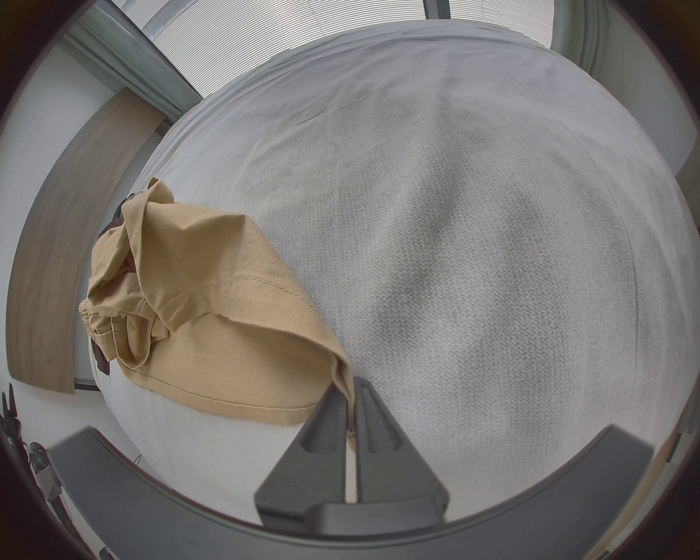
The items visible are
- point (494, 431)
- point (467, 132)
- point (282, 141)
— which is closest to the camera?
point (494, 431)

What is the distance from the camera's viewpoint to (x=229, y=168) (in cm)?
19.0

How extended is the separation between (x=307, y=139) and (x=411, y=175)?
0.382ft

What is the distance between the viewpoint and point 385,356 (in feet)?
0.291

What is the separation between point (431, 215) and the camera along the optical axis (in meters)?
0.099

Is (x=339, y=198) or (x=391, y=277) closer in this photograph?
(x=391, y=277)

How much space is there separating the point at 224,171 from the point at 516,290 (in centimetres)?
30.5

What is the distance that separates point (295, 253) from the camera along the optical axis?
123 mm

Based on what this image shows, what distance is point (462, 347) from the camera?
79 millimetres

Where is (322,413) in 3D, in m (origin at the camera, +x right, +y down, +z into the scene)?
(-0.010, 0.051, 0.063)

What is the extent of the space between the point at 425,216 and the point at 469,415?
0.107 metres

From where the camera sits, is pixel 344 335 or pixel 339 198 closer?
pixel 344 335

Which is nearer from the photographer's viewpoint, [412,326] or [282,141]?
[412,326]

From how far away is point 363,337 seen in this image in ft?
0.308

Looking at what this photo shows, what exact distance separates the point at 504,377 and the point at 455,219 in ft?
0.282

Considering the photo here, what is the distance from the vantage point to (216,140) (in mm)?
241

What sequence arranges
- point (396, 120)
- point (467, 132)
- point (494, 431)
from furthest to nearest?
point (396, 120) > point (467, 132) > point (494, 431)

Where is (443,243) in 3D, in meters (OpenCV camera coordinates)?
(0.050, -0.019, 0.093)

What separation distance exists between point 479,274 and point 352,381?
8.0cm

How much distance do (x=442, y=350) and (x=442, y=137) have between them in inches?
5.68

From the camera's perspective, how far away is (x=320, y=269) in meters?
0.113

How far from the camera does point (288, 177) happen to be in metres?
0.148

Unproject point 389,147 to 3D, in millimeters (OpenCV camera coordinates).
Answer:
(30, -100, 124)
